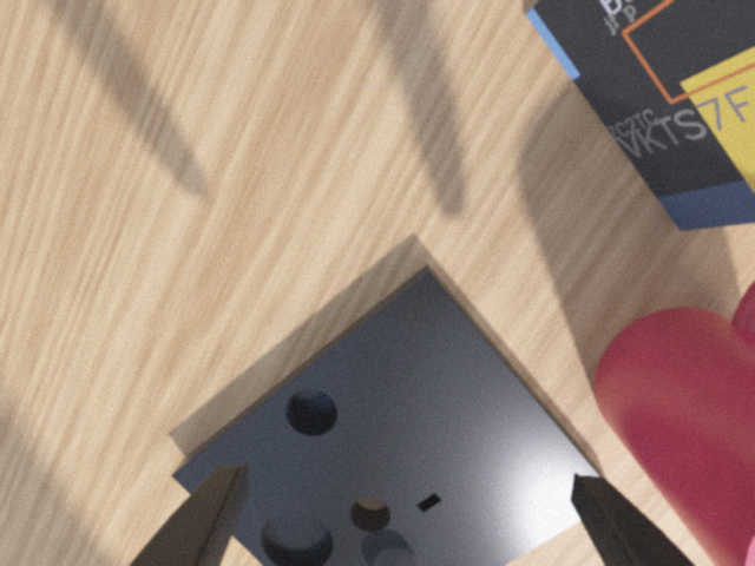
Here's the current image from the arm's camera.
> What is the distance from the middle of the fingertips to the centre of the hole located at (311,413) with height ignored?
Around 4.4 cm
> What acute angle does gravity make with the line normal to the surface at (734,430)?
Around 90°
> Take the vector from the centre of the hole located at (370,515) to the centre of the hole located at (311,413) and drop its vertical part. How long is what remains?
Around 5.5 cm
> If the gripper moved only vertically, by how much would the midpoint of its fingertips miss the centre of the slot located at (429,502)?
Around 5.8 cm
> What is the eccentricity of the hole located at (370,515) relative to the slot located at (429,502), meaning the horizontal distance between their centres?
Around 2.7 cm
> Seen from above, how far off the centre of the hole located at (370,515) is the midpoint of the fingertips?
Around 6.7 cm
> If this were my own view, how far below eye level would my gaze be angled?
Around 75°
